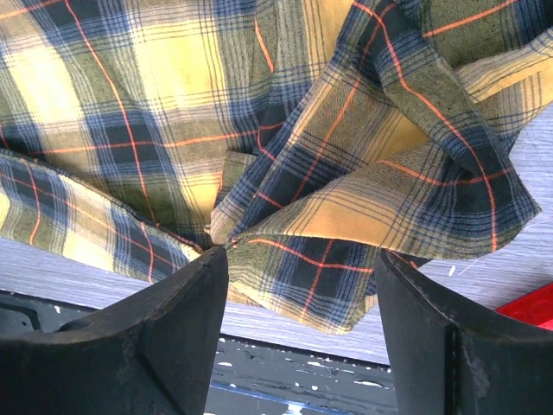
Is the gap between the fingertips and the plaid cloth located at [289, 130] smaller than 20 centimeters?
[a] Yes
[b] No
a
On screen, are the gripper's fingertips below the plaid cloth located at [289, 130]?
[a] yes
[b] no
a
